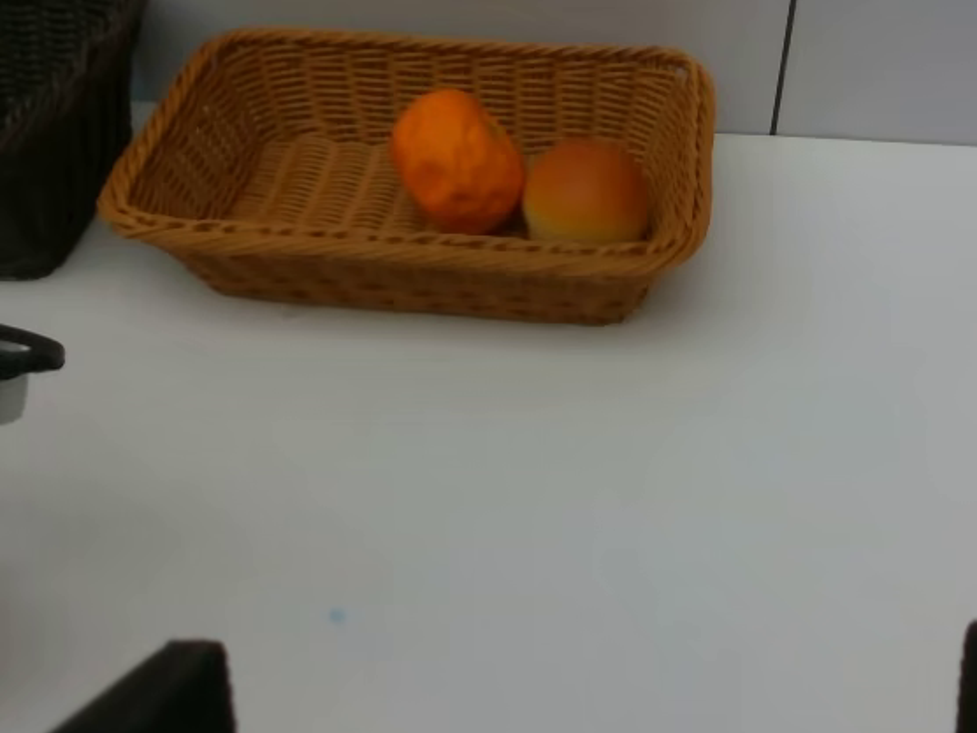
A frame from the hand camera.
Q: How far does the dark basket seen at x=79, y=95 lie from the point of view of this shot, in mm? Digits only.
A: 505
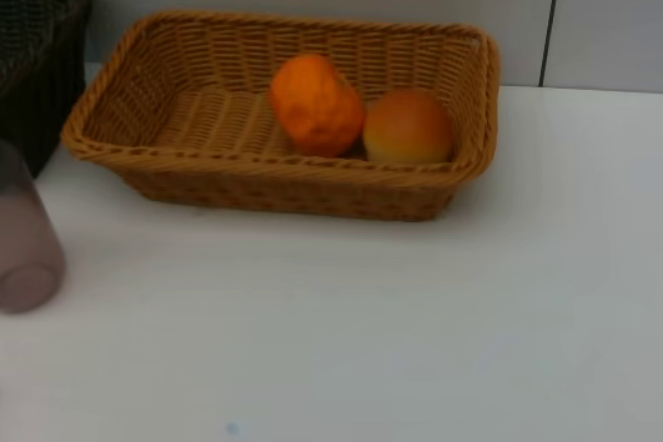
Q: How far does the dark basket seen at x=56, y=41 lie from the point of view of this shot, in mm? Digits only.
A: 553
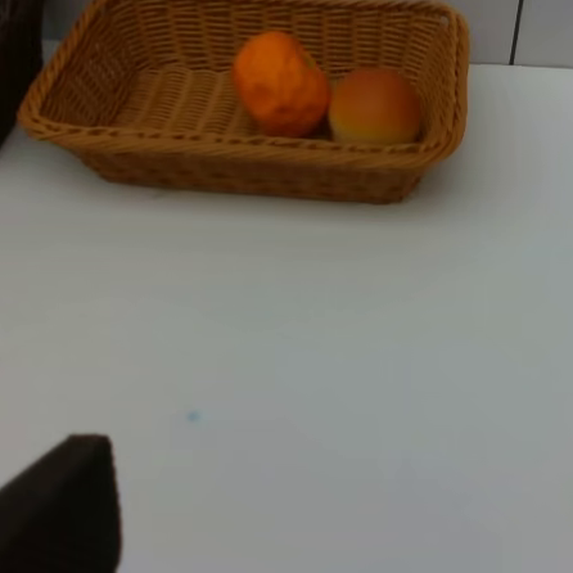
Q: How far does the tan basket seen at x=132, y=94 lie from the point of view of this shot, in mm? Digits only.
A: 580
